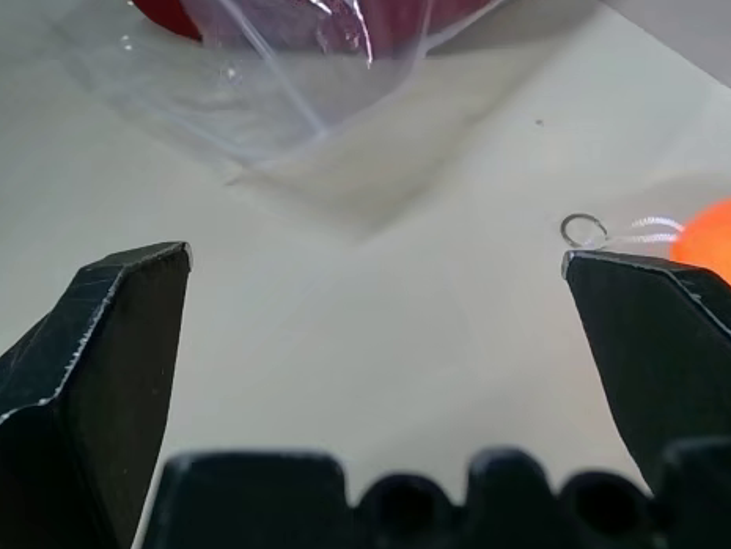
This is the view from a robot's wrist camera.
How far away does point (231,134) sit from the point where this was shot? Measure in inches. 9.6
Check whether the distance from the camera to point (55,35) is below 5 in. No
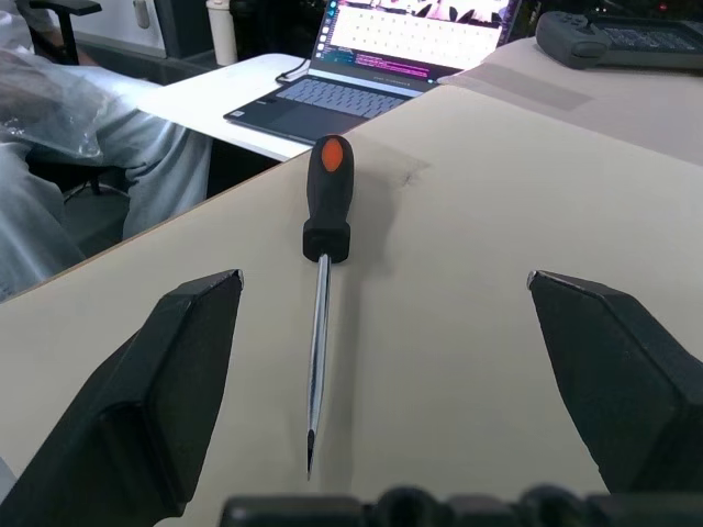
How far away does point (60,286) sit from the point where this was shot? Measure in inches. 7.5
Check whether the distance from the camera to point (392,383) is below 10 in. Yes
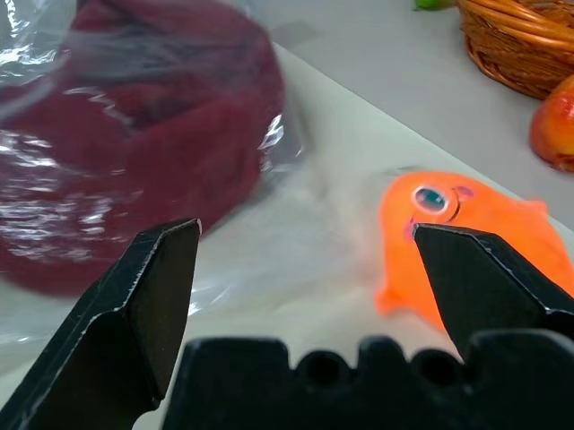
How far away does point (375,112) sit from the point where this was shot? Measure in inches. 11.6
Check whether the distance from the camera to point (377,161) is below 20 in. Yes
